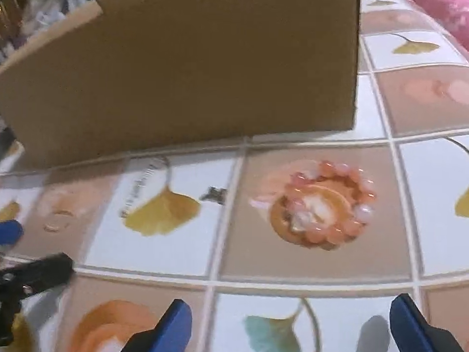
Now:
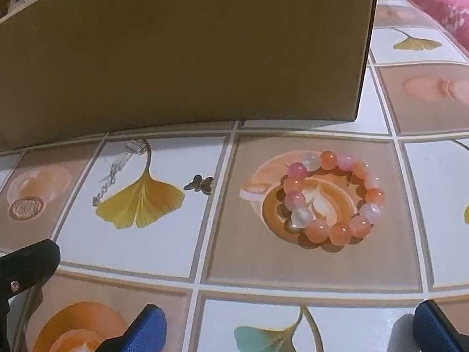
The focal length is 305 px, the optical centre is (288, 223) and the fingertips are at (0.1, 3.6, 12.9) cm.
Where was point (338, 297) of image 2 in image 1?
[334, 289]
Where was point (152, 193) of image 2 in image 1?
[172, 204]
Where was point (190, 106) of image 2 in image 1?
[203, 125]
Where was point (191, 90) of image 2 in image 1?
[203, 111]
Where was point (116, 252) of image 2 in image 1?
[142, 257]
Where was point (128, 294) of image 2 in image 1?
[153, 292]
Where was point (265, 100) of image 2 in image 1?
[269, 116]
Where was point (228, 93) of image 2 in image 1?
[235, 112]
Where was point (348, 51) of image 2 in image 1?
[340, 67]
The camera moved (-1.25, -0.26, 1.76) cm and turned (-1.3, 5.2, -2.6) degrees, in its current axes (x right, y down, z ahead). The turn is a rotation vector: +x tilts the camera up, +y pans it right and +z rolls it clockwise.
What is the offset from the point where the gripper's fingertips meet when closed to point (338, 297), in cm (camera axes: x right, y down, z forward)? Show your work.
Same point in image 1: (334, 289)
Lens distortion: small
Without the rotation = (334, 289) rotated by (1.3, -5.2, 2.6) degrees = (303, 283)
Shift in x = 303 − 338 = -35 px
Pixels from centre = 303 − 288 = 15 px
Depth = (focal length × move right − pixels from centre × move ahead) ÷ shift = (305 × (-1.25) − 15 × 1.76) ÷ (-35) = (-381.25 − 26.4) ÷ (-35) = -407.65 ÷ (-35) = 11.6 cm
Right of the camera = (x − centre x) × depth ÷ focal length = (338 − 288) × 11.6 ÷ 305 = 1.9 cm
Down from the camera = (y − centre y) × depth ÷ focal length = (297 − 223) × 11.6 ÷ 305 = 2.8 cm
Offset = (right, down, depth) − fingertips = (1.9, 2.8, 11.6) − (0.1, 3.6, 12.9) = (1.8, -0.8, -1.3) cm
Is that point where the fingertips would close? maybe
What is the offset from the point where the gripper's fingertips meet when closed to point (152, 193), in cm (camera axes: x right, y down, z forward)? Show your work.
Same point in image 1: (172, 204)
Lens distortion: too large to triangulate
Estimated depth ≈ 15.0 cm
Right of the camera ≈ -7.3 cm
Down from the camera ≈ -1.6 cm
Offset = (right, down, depth) − fingertips = (-7.3, -1.6, 15.0) − (0.1, 3.6, 12.9) = (-7.4, -5.2, 2.1) cm
Is that point where the fingertips would close? no
